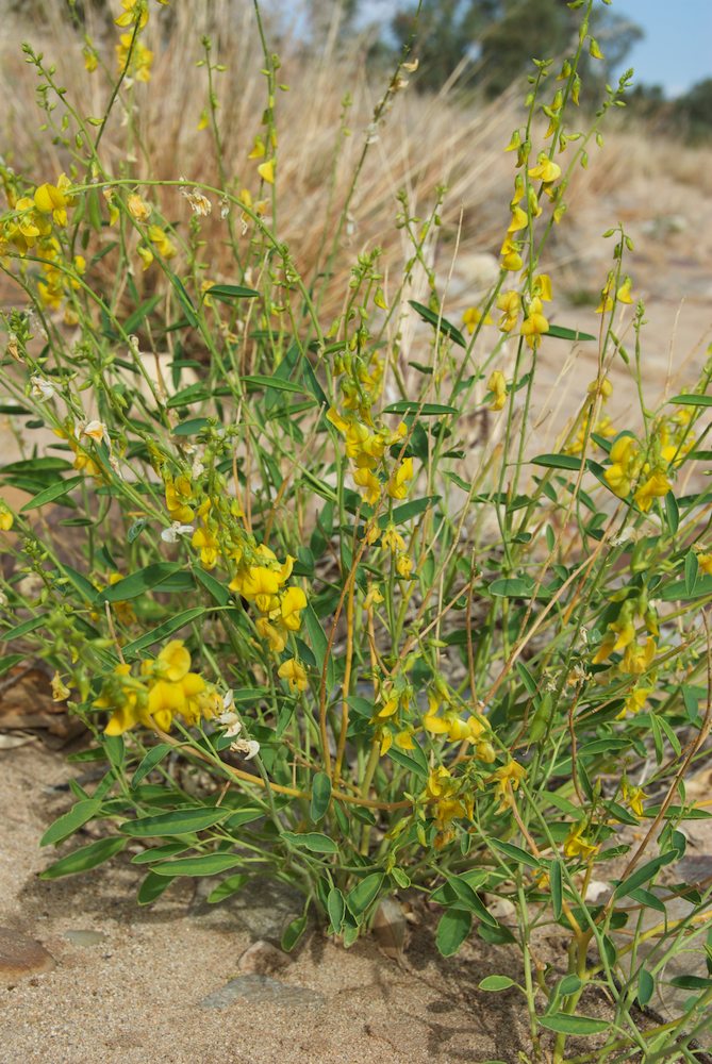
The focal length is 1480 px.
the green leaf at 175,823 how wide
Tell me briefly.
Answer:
The real width of the green leaf at 175,823 is roughly 13 millimeters.
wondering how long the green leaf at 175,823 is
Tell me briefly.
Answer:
Judging from the image, the green leaf at 175,823 is about 59 millimeters long.
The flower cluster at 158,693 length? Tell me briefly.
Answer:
The estimate for the length of the flower cluster at 158,693 is 50 millimeters.
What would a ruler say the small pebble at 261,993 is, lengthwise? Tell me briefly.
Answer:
In real life, the small pebble at 261,993 is about 67 millimeters long.
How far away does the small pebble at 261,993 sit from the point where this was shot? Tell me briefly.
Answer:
Relative to the camera, the small pebble at 261,993 sits at a depth of 828 millimeters.
